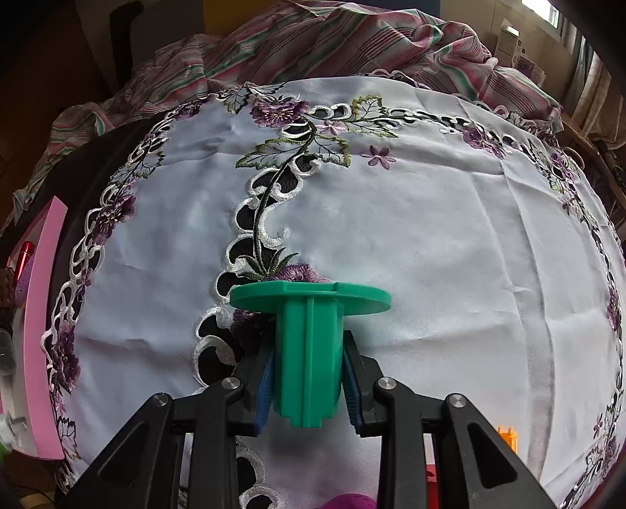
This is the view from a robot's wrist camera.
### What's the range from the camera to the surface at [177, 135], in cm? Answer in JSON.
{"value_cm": 21.3}

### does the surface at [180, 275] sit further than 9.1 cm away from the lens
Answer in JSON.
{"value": true}

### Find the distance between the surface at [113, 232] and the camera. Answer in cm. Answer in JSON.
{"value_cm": 16.0}

